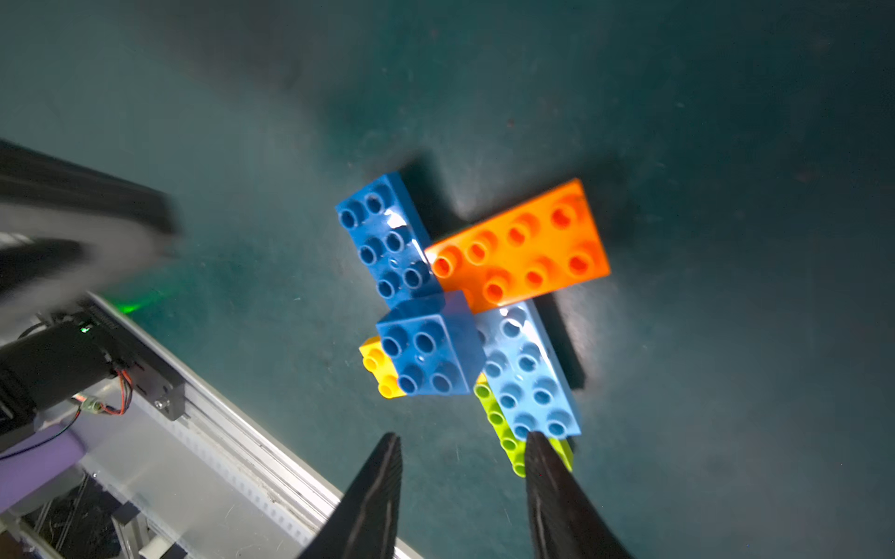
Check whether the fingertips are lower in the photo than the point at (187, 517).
no
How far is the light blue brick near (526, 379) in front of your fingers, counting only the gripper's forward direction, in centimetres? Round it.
4 centimetres
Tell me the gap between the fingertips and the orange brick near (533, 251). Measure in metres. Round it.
0.07 metres
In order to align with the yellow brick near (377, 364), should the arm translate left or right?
left
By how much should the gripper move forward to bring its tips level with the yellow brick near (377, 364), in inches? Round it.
3 inches
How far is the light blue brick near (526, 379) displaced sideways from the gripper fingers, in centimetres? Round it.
3 centimetres right
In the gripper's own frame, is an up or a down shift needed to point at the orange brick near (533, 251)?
up
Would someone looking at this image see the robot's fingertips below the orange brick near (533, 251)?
yes
